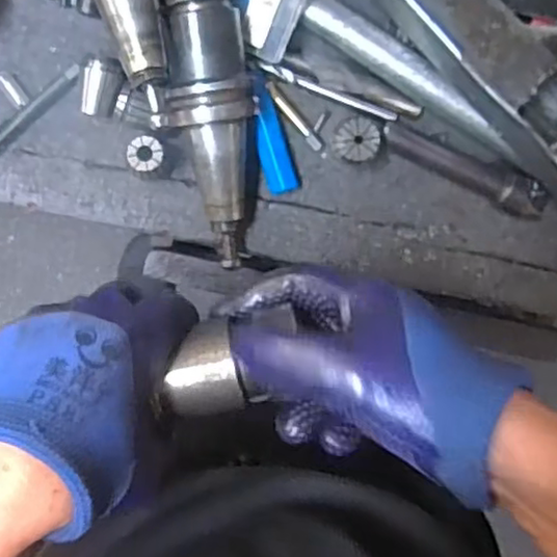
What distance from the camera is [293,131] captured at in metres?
0.50

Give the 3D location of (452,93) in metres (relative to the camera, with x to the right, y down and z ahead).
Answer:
(0.109, -0.121, 0.474)

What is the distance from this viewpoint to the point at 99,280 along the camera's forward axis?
129.1cm

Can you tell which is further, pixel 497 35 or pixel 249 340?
pixel 497 35

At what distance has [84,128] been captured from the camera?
0.48 metres

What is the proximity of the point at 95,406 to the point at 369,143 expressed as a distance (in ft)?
0.85

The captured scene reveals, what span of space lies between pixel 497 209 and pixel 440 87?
9.3 centimetres

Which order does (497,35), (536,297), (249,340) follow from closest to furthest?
(249,340) < (497,35) < (536,297)

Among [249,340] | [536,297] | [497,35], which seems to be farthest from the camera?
[536,297]

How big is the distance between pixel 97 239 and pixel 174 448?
997 mm

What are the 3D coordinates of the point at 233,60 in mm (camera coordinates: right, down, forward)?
(-30, -139, 441)

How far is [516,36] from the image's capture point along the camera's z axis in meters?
0.45

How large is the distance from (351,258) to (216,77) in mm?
160

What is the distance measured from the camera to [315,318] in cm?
35.9

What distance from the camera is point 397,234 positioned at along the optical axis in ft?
1.68

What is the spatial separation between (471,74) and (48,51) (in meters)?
0.28

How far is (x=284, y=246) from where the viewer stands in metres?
0.50

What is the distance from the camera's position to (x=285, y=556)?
33.2cm

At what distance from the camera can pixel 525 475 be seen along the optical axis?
303 mm

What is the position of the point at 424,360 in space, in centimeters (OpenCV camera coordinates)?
(5.9, 3.4, 30.9)

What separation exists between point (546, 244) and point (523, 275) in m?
0.03
